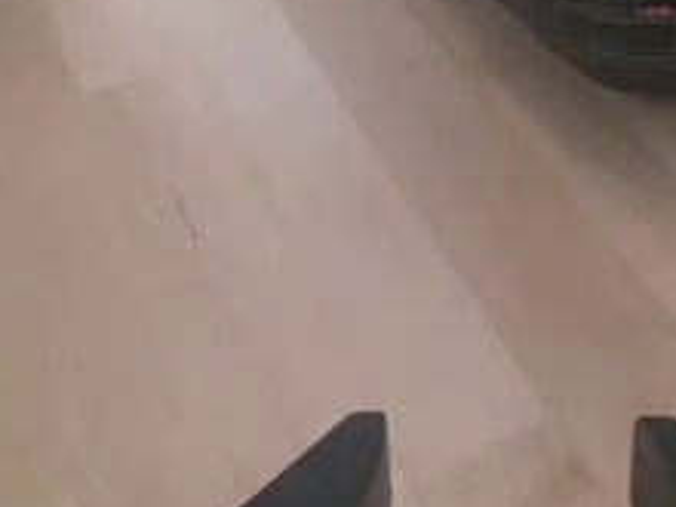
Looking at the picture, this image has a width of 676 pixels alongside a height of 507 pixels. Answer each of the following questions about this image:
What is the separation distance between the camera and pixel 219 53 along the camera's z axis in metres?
0.44

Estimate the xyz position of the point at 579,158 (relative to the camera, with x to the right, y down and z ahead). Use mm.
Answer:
(85, -33, 346)

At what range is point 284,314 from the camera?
13.29 inches

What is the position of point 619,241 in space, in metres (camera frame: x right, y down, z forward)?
(0.092, -0.004, 0.319)

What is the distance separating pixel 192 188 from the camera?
0.39 m

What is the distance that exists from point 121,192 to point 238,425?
0.13 metres

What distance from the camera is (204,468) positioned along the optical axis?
1.008ft

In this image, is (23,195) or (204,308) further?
(23,195)

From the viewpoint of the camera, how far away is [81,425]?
33.1 centimetres

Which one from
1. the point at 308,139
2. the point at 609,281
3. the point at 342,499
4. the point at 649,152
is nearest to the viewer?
the point at 342,499

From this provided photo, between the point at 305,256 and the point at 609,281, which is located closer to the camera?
the point at 609,281

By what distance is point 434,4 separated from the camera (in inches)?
16.60

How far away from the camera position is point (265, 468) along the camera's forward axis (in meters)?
0.30

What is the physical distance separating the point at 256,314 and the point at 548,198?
107 mm

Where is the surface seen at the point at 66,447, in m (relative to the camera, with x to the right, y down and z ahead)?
(-0.086, 0.063, 0.327)

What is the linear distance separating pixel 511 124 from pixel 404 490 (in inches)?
5.84

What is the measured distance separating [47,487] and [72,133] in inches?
6.59

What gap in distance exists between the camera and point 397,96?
0.39m

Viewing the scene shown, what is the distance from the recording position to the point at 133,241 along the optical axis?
38.0 centimetres

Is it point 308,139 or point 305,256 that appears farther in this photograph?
point 308,139

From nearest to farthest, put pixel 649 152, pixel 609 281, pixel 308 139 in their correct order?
1. pixel 609 281
2. pixel 649 152
3. pixel 308 139

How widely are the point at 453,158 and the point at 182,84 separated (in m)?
0.13

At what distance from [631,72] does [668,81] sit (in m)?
0.01
